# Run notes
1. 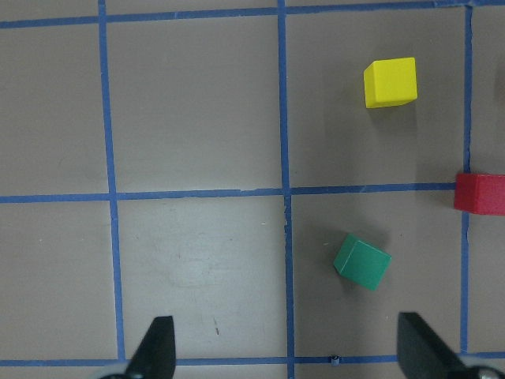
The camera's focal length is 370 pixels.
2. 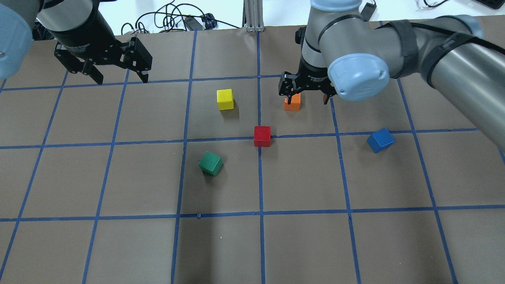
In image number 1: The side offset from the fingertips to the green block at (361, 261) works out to 0.12m to the right.
